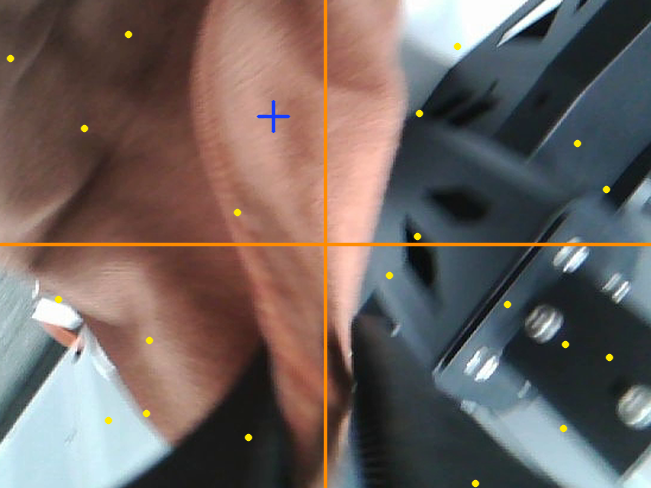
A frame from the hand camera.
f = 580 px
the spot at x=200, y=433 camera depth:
8 cm.
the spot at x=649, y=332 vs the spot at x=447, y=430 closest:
The spot at x=447, y=430.
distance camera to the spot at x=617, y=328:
20 cm.
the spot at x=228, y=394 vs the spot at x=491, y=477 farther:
The spot at x=228, y=394.
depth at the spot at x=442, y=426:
8 cm.
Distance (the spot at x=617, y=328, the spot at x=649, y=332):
1 cm.
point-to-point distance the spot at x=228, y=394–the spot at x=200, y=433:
1 cm.
